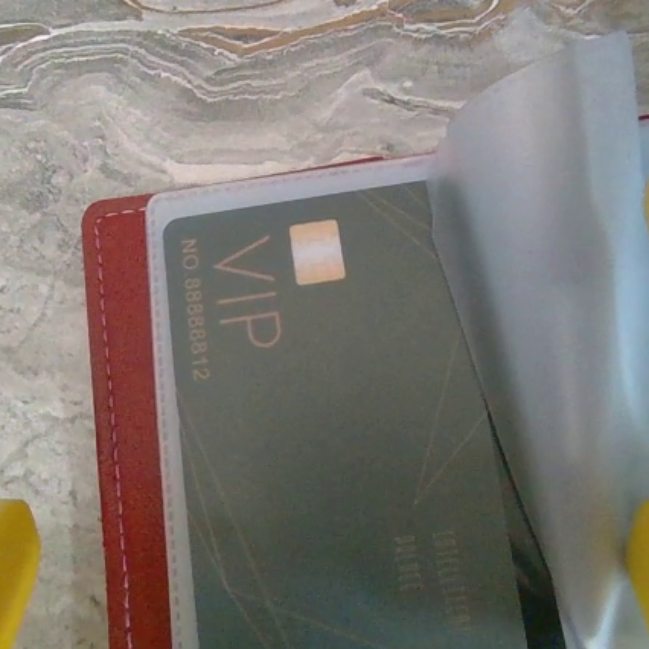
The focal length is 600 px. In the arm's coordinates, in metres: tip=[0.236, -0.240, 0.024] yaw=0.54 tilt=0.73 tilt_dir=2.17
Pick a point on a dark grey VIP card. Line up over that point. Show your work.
Dark grey VIP card: pixel (343, 480)
Where the gripper would land: (331, 535)
Offset right in the image: about 0.002 m
Offset up in the image: about 0.008 m
Image right, in the arm's axes = (cos(yaw), sin(yaw)) = (cos(0.54), sin(0.54)) = (0.858, 0.514)
Image up, in the arm's axes = (-sin(yaw), cos(yaw)) = (-0.514, 0.858)
Move = offset right * image right + offset up * image up = 0.002 * (0.858, 0.514) + 0.008 * (-0.514, 0.858) = (-0.002, 0.008) m
Goal = tip + move = (0.236, -0.240) + (-0.002, 0.008) = (0.234, -0.232) m
Length of the move = sqrt((-0.002)^2 + 0.008^2) = 0.008 m
Lined up before the move (within 0.02 m)? 0.008 < 0.02, so yes
